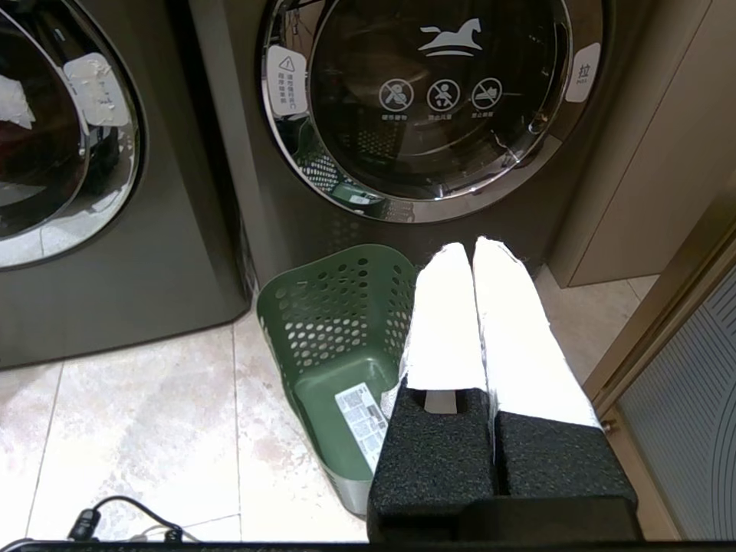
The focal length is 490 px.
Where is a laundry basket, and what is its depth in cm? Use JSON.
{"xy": [333, 305], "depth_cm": 93.9}
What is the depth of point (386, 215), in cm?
89.5
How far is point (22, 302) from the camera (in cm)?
85.7
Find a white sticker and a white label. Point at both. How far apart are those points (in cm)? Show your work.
White sticker: at (286, 62), depth ≈ 65.6 cm
White label: at (99, 96), depth ≈ 65.3 cm
Difference in the image plane ≈ 25.2 cm
Depth difference = 65.6 - 65.3 = 0.3 cm
Distance = sqrt(difference in the image plane^2 + depth difference^2) = sqrt(25.2^2 + 0.3^2) = 25.2 cm
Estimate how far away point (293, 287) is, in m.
0.848
